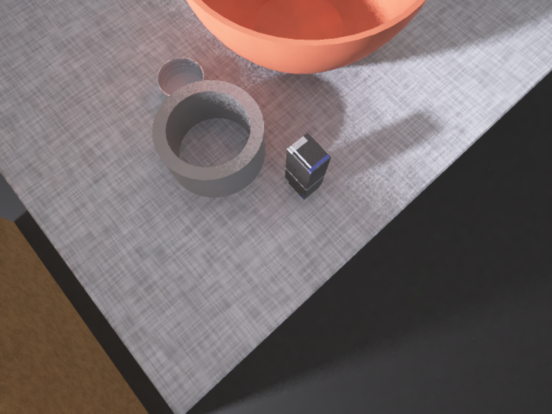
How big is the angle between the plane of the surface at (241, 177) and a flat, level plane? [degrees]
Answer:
90 degrees.
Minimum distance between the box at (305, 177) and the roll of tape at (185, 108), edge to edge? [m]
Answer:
0.026 m.
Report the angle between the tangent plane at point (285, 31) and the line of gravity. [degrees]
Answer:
90 degrees.
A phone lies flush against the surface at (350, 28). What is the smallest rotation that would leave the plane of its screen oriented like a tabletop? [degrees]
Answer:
44 degrees.
